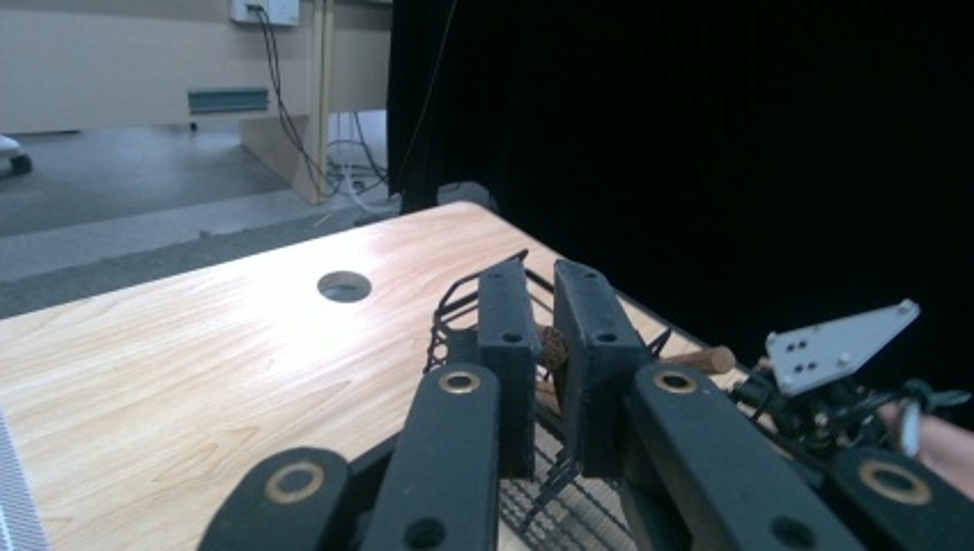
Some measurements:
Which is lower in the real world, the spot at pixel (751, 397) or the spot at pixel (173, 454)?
The spot at pixel (173, 454).
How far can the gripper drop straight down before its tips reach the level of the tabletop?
0.224 m.
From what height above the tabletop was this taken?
0.290 m.
